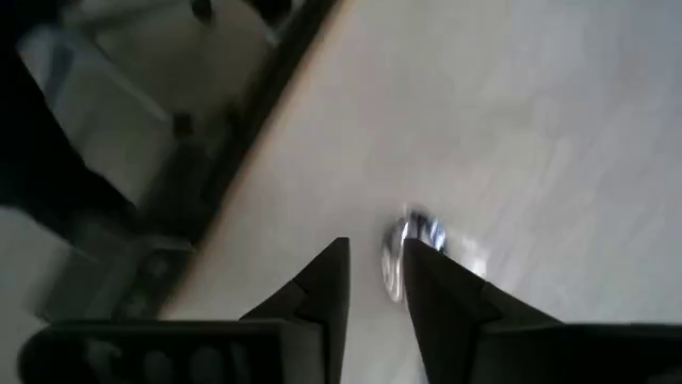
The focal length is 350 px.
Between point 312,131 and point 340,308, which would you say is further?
point 312,131

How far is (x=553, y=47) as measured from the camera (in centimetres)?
18.2

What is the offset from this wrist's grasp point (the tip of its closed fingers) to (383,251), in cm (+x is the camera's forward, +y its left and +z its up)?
(6.3, -0.9, -0.9)

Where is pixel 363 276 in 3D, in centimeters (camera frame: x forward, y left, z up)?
(17.1, -1.0, -4.0)

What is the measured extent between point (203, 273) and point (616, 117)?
0.225 meters

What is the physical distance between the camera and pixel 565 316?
0.167m

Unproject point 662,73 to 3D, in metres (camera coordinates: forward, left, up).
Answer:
(0.180, -0.166, 0.064)

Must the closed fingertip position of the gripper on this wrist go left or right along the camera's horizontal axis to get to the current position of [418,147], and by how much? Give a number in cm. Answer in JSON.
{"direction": "right", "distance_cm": 2.7}

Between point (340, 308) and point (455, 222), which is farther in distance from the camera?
point (455, 222)

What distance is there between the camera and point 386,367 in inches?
6.52

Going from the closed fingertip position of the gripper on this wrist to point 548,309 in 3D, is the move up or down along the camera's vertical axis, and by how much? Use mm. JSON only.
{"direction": "down", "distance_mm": 37}

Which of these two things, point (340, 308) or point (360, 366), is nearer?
point (340, 308)

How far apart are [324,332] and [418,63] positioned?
15.9 centimetres

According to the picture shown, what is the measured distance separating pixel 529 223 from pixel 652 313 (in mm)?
72

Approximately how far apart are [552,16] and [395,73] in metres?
0.090

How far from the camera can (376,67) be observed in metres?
0.182

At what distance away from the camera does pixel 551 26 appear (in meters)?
0.183

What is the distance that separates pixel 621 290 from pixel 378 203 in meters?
0.126

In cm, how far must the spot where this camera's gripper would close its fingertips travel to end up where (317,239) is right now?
6.8

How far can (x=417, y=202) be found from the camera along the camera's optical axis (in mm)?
174

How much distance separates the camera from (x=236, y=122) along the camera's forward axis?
176mm

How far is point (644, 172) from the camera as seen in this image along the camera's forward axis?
0.174 meters

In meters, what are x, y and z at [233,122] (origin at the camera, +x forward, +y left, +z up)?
(0.176, 0.056, 0.037)

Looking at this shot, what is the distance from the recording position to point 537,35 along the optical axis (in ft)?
0.600

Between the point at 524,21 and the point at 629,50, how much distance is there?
0.185ft
